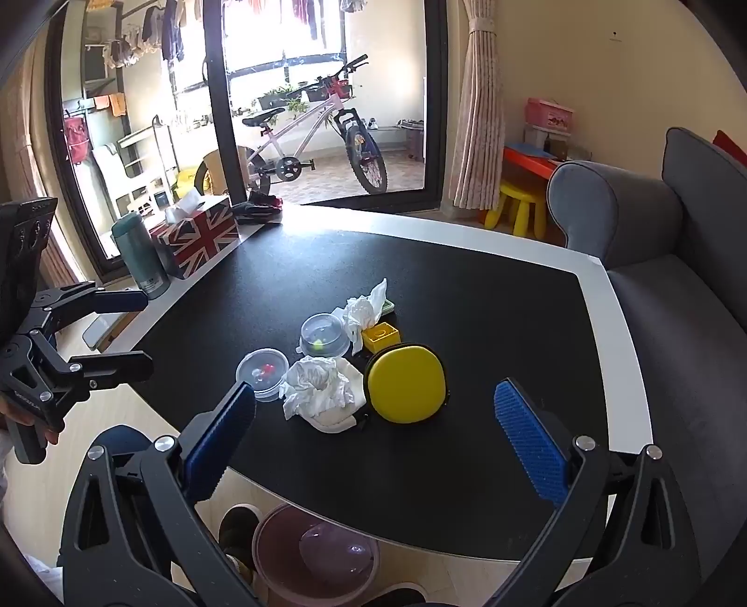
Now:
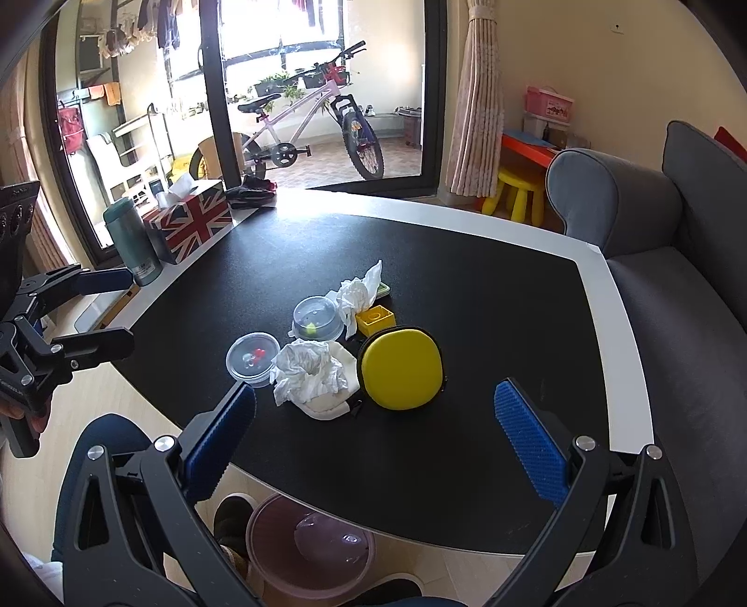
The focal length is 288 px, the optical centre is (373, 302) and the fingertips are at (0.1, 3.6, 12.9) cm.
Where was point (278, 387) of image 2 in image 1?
[287, 402]
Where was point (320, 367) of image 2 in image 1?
[328, 382]
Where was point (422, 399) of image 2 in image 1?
[426, 413]
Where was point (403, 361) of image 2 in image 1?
[407, 377]
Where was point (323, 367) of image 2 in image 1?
[330, 383]
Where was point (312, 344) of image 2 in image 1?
[320, 361]
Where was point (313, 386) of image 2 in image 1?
[321, 401]
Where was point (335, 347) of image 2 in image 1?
[342, 363]
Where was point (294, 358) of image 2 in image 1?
[303, 375]
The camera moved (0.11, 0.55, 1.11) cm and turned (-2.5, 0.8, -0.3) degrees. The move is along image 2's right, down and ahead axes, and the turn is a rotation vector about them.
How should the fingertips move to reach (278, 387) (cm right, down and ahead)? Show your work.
Match in image 1: (287, 402)
Lens distortion: small
Corrected for the turn = (287, 402) rotated by (2.5, -0.8, 0.3) degrees = (283, 388)
Parallax in x = 283 − 278 = 5 px, too small to triangulate
Estimated depth ≈ 23.3 cm
Right of the camera ≈ -8.2 cm
Down from the camera ≈ 7.4 cm
Offset = (right, down, depth) − fingertips = (-8.2, 7.4, 23.3) − (0.1, 3.6, 12.9) = (-8.3, 3.8, 10.4) cm
Between the fingers? no
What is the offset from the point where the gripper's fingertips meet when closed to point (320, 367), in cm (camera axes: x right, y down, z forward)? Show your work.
Match in image 1: (328, 382)
Lens distortion: small
Corrected for the turn = (328, 382) rotated by (2.5, -0.8, 0.3) degrees = (324, 369)
Parallax in x = 324 − 320 = 4 px, too small to triangulate
Estimated depth ≈ 24.2 cm
Right of the camera = (x − centre x) × depth ÷ focal length = (320 − 373) × 24.2 ÷ 288 = -4.5 cm
Down from the camera = (y − centre y) × depth ÷ focal length = (367 − 302) × 24.2 ÷ 288 = 5.5 cm
Offset = (right, down, depth) − fingertips = (-4.5, 5.5, 24.2) − (0.1, 3.6, 12.9) = (-4.6, 1.9, 11.3) cm
Between the fingers? no
